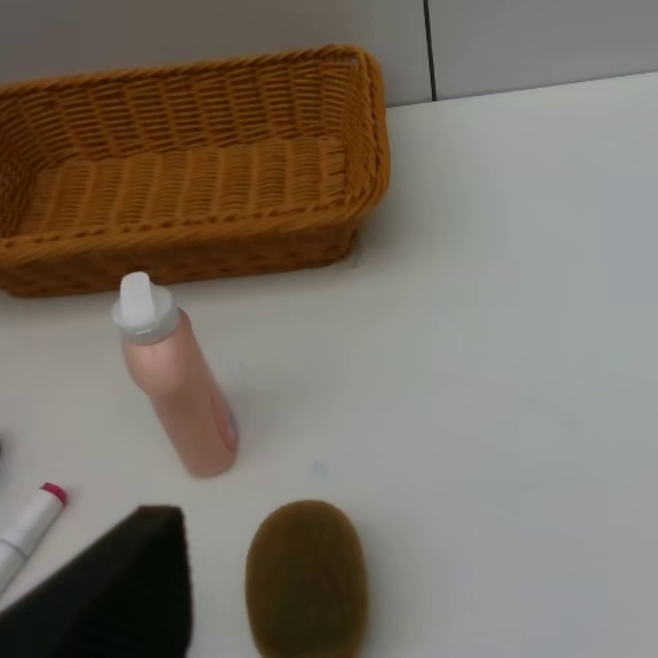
To find the kiwi in the image after spotting the pink bottle seen at [178, 391], should I look left or right? Right
Should a centred tool travel towards or away from the left side of the frame to grab the pink bottle seen at [178, 391]? Towards
